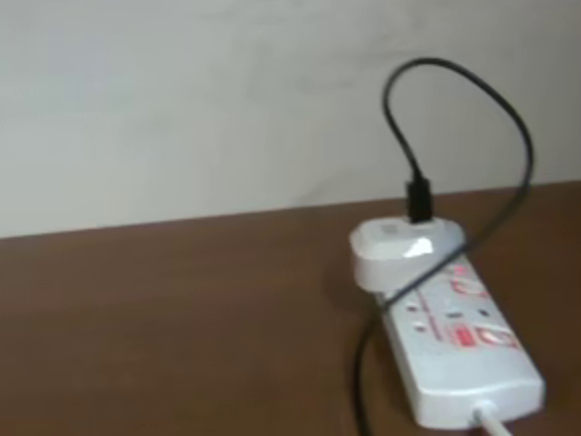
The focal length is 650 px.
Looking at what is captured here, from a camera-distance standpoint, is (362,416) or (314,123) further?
(314,123)

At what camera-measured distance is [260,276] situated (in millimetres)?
513

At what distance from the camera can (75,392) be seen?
1.288 ft

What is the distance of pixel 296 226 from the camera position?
1.945 ft

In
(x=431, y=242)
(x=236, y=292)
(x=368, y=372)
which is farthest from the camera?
(x=236, y=292)

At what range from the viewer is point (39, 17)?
0.544m

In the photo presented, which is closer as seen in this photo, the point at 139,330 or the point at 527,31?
the point at 139,330

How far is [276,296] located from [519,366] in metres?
0.182

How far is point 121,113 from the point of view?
1.913ft

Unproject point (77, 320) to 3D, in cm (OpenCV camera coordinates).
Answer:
(-16.0, 7.7, 47.2)

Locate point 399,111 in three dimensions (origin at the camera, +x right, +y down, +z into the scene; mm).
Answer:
(91, -91, 596)

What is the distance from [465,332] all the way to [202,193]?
31.0cm

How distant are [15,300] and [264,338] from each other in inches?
8.68

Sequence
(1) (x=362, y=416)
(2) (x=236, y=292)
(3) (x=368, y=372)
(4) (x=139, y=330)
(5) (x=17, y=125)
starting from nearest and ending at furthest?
(1) (x=362, y=416), (3) (x=368, y=372), (4) (x=139, y=330), (2) (x=236, y=292), (5) (x=17, y=125)

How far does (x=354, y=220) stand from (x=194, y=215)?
6.01 inches

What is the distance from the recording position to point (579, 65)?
1.930 ft

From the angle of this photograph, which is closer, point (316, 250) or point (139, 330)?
point (139, 330)

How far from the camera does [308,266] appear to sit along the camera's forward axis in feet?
1.720

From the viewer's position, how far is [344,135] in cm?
60.4

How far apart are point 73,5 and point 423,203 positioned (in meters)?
0.334

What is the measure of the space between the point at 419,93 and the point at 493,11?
0.083 metres

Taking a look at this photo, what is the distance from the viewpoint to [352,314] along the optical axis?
0.456m

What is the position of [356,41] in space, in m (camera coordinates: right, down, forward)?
(0.052, -0.146, 0.571)
